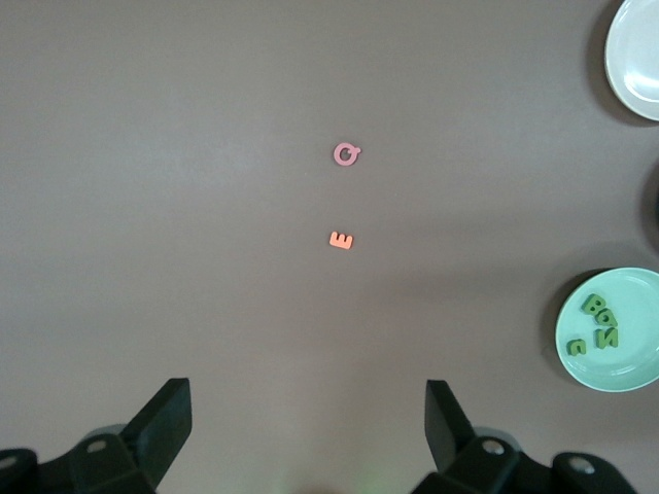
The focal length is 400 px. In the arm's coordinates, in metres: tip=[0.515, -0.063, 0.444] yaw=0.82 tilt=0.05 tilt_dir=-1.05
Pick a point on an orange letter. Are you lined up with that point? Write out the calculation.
Orange letter: at (342, 240)
Where the gripper would land: (330, 252)
Gap right in the picture ≈ 0.018 m
Gap up in the picture ≈ 0.018 m
Picture right, in the arm's axes = (cos(yaw), sin(yaw)) = (cos(0.82), sin(0.82)) = (0.682, 0.731)
Picture up, in the arm's axes = (-sin(yaw), cos(yaw)) = (-0.731, 0.682)
Move = gap right × picture right + gap up × picture up = 0.018 × (0.682, 0.731) + 0.018 × (-0.731, 0.682) = (-0.001, 0.025) m
Target = tip + move = (0.515, -0.063) + (-0.001, 0.025) = (0.514, -0.038) m
Distance to move = √((-0.001)² + 0.025²) = 0.025 m
Lined up (within 0.02 m)? 0.025 ≥ 0.02, so no
